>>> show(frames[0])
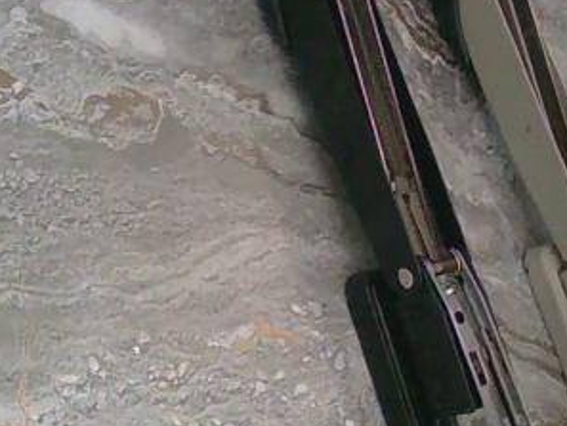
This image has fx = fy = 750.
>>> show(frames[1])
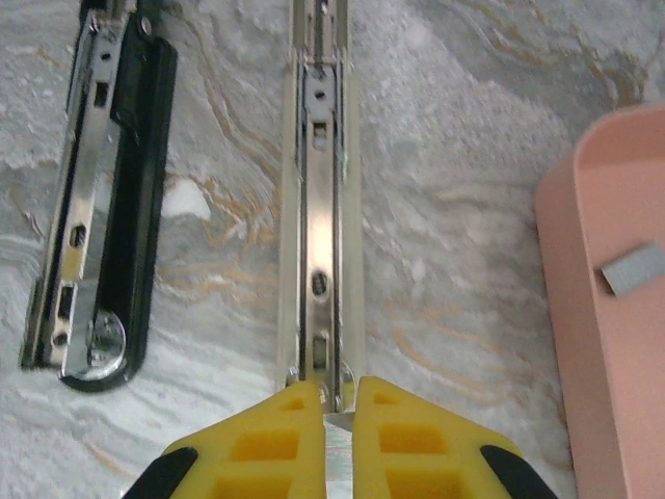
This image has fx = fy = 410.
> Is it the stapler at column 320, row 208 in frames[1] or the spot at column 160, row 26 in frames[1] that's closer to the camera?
The stapler at column 320, row 208 in frames[1].
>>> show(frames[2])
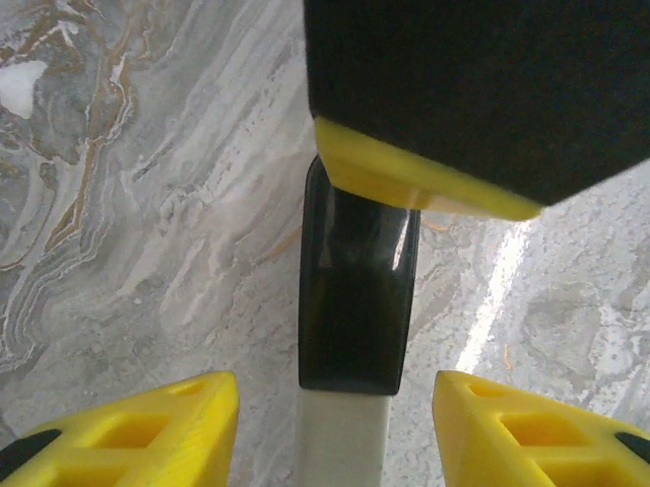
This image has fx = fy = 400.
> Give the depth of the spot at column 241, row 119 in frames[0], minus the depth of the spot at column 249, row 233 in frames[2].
78 millimetres.
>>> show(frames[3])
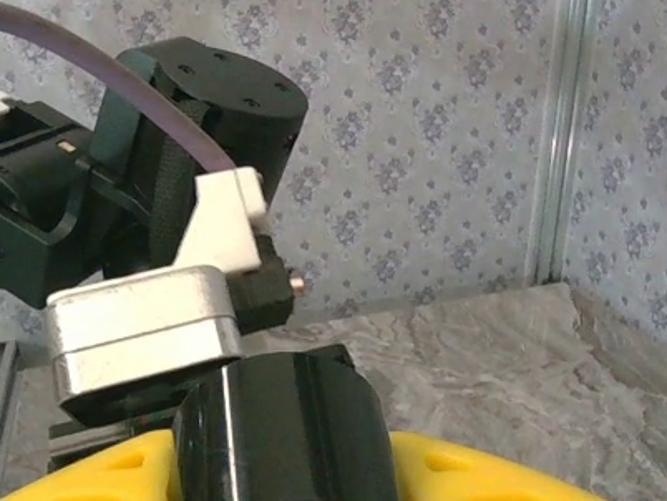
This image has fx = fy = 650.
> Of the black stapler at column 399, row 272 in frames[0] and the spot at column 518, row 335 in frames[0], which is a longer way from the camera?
The spot at column 518, row 335 in frames[0].
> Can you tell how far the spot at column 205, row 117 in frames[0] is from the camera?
219 millimetres.
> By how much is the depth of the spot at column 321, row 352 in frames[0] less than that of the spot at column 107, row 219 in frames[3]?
50 millimetres.
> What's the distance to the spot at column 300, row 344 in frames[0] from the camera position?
212 millimetres.
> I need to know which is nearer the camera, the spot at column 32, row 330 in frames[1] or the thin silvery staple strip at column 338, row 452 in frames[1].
The spot at column 32, row 330 in frames[1].
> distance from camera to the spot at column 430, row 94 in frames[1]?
180 millimetres.
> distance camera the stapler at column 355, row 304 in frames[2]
110 millimetres.
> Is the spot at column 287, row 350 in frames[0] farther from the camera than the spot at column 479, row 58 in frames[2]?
Yep.
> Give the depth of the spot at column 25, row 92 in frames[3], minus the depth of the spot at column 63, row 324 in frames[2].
519 millimetres.
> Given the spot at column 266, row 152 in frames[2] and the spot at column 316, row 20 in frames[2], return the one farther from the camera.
The spot at column 266, row 152 in frames[2].
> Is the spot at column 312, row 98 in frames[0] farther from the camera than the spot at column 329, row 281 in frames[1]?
Yep.
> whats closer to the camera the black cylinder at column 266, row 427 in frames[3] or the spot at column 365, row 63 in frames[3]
The black cylinder at column 266, row 427 in frames[3].
